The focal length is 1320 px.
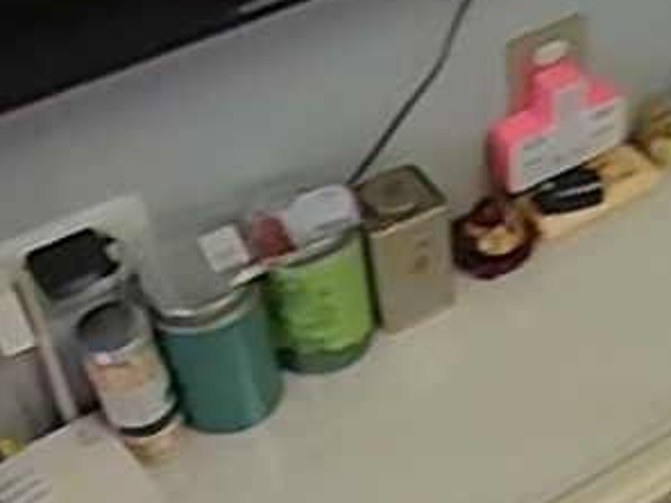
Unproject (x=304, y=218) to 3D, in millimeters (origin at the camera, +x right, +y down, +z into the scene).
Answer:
(-23, -26, 1114)

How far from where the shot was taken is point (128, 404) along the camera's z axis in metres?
1.09

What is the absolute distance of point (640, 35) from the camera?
130.2 centimetres

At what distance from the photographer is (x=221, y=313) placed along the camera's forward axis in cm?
109.1

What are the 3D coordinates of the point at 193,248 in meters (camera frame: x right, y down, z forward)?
(-0.112, -0.001, 1.097)

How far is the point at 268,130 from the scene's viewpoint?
1.10 meters

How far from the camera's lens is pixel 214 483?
113.2 cm

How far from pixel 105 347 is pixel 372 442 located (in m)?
0.26

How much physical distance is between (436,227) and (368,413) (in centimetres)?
17.8

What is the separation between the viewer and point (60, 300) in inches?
42.61

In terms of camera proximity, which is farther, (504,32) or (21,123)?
(504,32)

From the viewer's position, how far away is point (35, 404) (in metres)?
1.13

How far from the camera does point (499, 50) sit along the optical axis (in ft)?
3.96

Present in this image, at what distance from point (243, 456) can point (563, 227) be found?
1.262 feet

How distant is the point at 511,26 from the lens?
1193mm

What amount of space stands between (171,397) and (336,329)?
0.15m

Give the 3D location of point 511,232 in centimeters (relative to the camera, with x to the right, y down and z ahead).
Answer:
(16.7, -1.9, 125.2)

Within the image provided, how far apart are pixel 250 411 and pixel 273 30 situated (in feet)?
1.16

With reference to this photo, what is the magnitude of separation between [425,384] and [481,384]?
0.174 feet
